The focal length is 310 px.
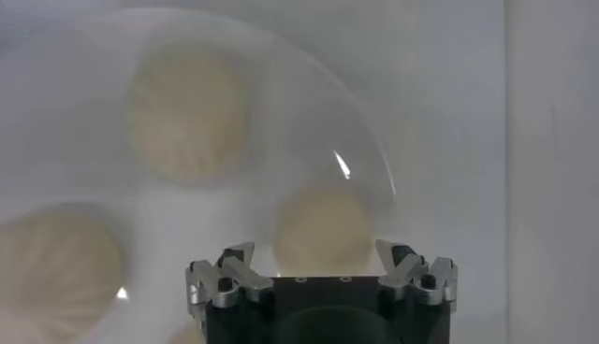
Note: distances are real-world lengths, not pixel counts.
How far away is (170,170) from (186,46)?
0.281ft

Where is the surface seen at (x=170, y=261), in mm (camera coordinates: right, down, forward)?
(-91, 58, 214)

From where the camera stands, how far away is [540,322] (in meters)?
0.289

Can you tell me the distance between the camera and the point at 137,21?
0.203 m

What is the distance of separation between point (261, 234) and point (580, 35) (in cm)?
30.5

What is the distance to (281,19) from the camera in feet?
0.793

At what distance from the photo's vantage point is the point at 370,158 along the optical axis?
258 mm

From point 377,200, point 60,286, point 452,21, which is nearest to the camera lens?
point 60,286

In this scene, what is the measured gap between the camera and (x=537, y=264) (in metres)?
0.289

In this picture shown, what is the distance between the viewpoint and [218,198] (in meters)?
0.223

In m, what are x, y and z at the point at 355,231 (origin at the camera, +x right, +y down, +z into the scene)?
(0.043, 0.043, 0.251)

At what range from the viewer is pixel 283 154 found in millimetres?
235

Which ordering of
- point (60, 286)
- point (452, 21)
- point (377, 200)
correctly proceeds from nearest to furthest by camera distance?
point (60, 286), point (377, 200), point (452, 21)

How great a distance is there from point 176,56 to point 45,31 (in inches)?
3.17

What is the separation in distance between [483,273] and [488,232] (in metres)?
0.042

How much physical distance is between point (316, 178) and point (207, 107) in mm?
97

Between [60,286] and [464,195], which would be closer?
[60,286]

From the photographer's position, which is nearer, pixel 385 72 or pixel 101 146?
pixel 101 146

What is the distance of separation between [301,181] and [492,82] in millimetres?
225

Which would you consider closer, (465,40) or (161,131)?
(161,131)

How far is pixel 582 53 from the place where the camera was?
251 millimetres

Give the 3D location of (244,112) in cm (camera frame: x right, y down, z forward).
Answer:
(-4.2, -4.8, 22.5)

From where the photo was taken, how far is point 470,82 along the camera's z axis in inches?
11.74
